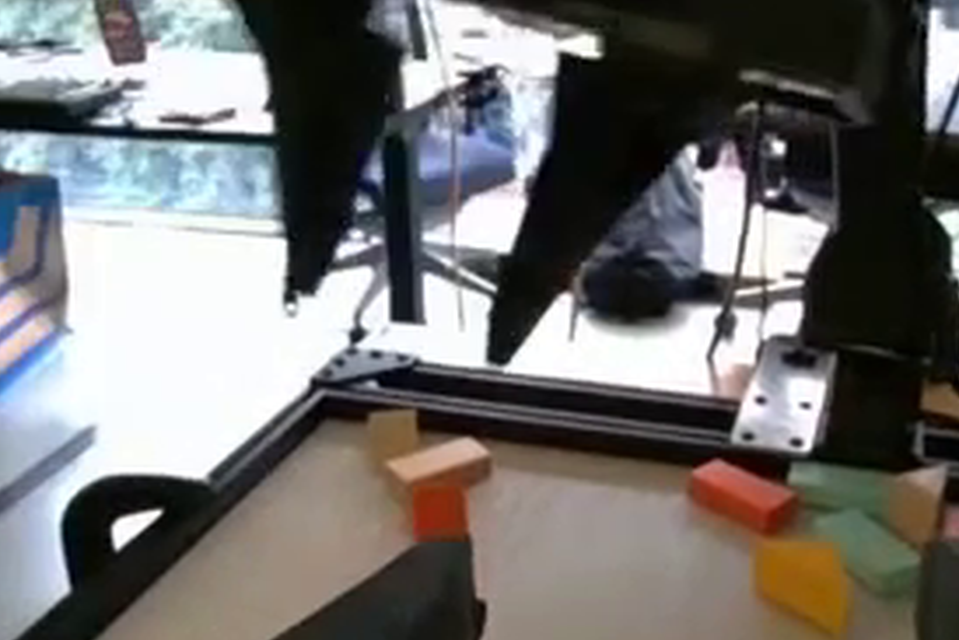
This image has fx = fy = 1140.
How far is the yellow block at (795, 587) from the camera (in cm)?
61.4
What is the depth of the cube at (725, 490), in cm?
68.4
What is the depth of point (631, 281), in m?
3.13
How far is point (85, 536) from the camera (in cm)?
62.8
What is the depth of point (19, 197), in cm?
301.2
